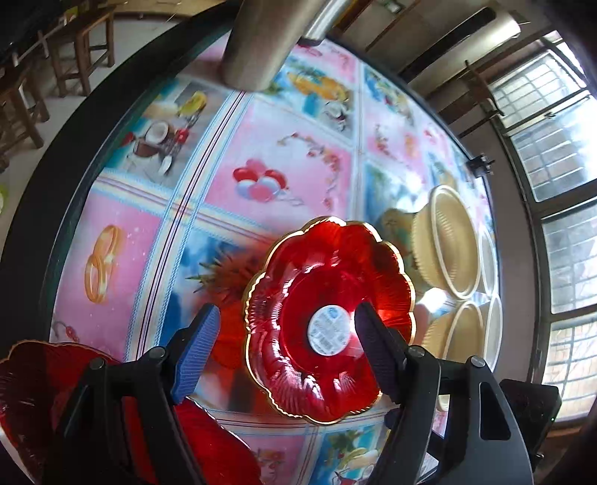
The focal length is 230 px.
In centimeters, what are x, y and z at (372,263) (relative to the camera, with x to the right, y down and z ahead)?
(7.6, 1.7, 19.3)

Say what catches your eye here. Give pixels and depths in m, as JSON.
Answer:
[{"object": "red plate", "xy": [328, 321], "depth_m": 0.178}]

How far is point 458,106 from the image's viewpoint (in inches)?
39.60

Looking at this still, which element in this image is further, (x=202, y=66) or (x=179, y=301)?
(x=202, y=66)

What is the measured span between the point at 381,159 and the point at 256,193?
0.583ft

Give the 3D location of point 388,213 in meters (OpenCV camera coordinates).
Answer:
(0.115, -0.035, 0.239)

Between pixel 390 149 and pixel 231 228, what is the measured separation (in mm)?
247

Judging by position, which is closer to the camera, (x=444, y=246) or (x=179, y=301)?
(x=179, y=301)

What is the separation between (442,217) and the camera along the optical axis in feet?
0.870

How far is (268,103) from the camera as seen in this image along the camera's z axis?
204 mm

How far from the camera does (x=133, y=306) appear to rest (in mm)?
120

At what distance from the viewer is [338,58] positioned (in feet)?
0.990

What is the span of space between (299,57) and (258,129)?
185 mm

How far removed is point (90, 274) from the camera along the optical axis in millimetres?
110

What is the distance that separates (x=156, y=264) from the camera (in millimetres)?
133

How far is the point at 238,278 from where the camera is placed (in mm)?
156

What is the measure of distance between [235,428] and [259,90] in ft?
1.005

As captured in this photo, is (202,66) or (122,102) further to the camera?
(202,66)
